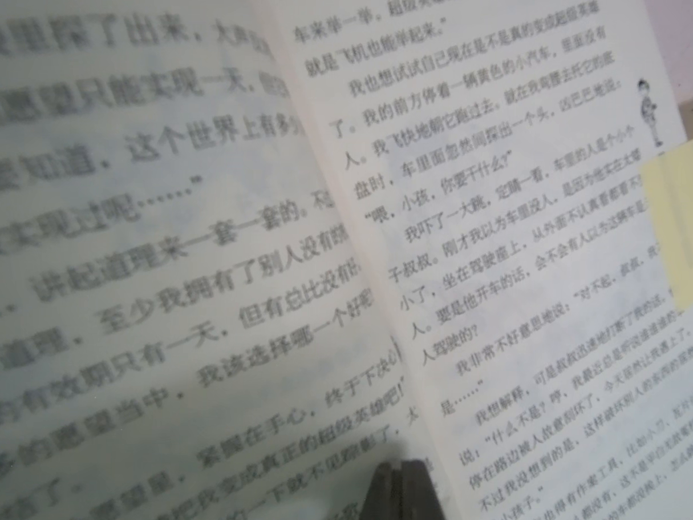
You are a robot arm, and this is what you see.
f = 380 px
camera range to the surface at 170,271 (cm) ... 7.7
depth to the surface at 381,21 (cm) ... 10.2
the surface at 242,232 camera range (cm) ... 8.1
